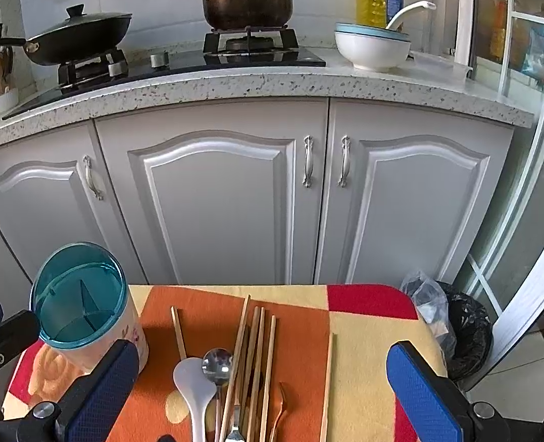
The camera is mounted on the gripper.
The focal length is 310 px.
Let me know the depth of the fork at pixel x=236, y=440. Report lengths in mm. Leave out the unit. 258
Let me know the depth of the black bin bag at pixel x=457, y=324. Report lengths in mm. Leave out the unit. 698
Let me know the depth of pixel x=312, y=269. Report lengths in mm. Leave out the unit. 766
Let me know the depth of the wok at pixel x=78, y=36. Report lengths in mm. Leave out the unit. 546
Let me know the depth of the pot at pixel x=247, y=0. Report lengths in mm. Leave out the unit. 559
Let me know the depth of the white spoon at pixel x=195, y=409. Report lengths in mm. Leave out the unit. 281
